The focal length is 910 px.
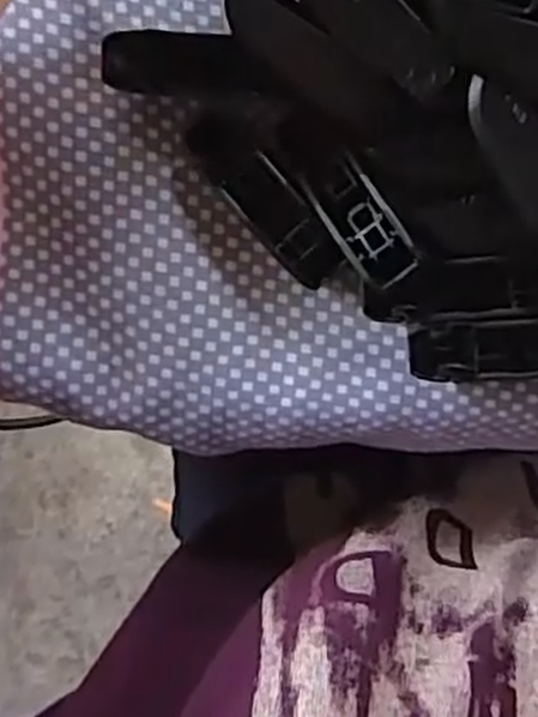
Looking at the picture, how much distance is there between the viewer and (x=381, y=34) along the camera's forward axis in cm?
21.0

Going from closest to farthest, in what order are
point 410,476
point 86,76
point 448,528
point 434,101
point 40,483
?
point 434,101, point 86,76, point 448,528, point 410,476, point 40,483

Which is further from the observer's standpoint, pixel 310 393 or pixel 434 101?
pixel 310 393

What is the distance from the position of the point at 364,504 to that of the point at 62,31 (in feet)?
0.699

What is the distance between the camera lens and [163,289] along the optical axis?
0.869 ft

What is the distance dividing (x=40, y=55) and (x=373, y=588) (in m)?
0.183

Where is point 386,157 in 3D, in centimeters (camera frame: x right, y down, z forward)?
(3.1, -5.3, 23.7)

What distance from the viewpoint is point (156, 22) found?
252 mm

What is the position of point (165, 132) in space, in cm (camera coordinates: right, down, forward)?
(-2.9, -6.4, 25.8)

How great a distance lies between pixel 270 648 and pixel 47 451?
3.067ft

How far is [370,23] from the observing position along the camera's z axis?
210 mm

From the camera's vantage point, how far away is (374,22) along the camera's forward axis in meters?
0.210

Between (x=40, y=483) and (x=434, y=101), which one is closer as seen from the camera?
(x=434, y=101)

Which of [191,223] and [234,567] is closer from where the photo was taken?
[191,223]

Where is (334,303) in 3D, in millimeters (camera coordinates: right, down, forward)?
(19, -16, 263)

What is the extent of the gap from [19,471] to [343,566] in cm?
94.7

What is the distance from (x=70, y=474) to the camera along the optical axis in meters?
1.176

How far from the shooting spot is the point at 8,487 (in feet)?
3.900

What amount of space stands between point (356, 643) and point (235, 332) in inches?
3.70

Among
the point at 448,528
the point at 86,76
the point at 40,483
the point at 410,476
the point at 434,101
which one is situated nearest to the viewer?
the point at 434,101

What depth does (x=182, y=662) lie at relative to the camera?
11.57 inches

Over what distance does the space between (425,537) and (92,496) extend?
0.906 m

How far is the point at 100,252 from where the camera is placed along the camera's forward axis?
0.867 ft
